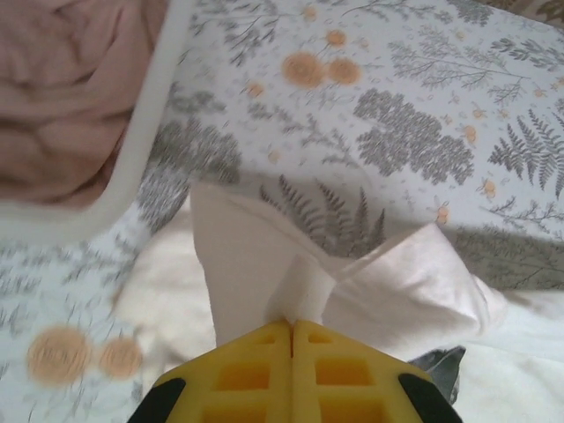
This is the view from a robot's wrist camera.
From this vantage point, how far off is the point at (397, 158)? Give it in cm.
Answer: 32.1
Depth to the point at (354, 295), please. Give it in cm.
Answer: 21.1
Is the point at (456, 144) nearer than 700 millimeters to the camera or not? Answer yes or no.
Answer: Yes.
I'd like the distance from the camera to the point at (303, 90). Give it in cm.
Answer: 32.1
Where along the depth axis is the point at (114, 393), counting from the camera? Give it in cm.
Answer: 23.3
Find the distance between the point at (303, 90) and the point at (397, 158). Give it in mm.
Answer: 108
